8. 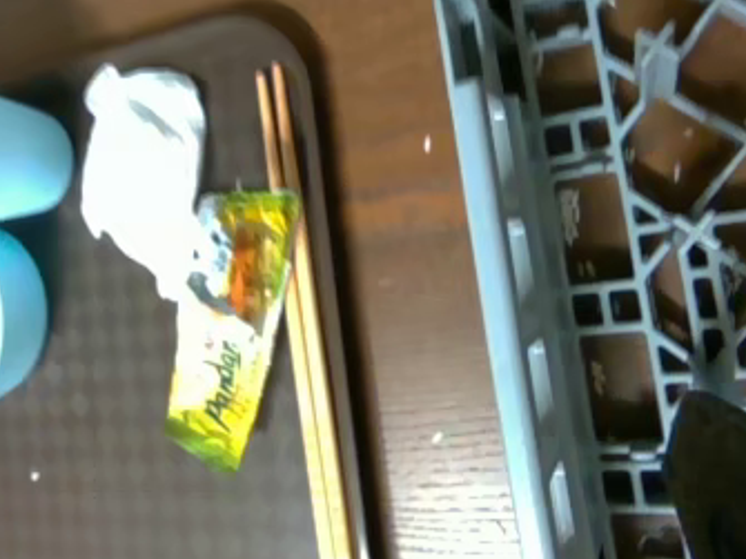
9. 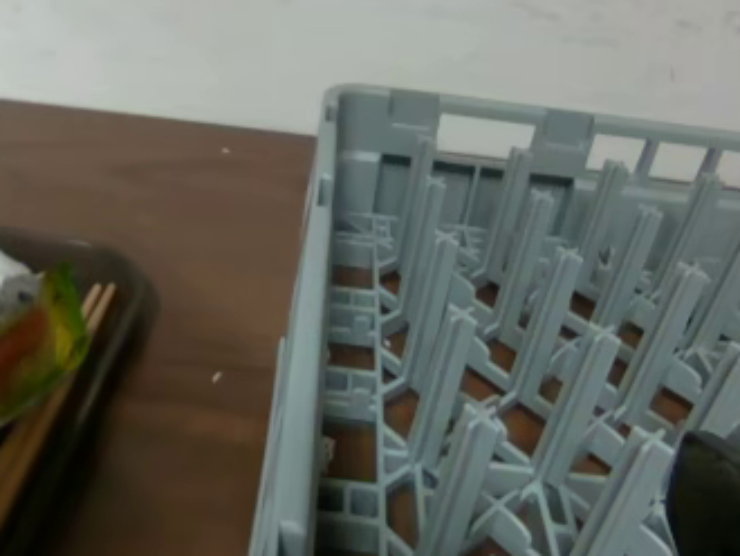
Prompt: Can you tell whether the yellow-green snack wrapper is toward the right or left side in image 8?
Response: left

